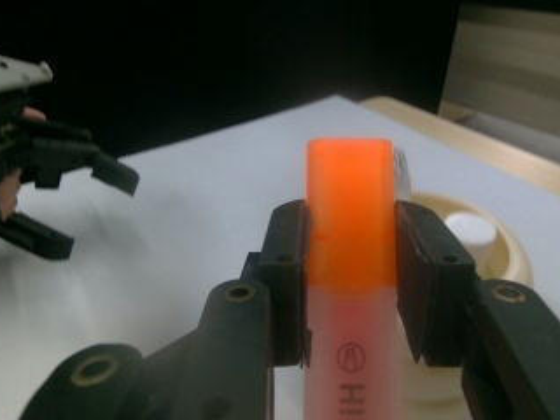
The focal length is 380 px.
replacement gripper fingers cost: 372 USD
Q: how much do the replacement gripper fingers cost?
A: The replacement gripper fingers cost 372 USD.
Q: Is the cream pen cup near (497, 254) more than 100 millimeters from where the picture was taken? Yes or no?
A: yes
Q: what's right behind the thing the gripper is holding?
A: a round cream container
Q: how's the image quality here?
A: It's a bit soft and grainy, with the background left very dark.
Q: Say how much deeper the spot at pixel (536, 111) sits than the spot at pixel (105, 125).
A: Roughly 477 millimeters farther from the camera.
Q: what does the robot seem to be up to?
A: picking up or placing a marker
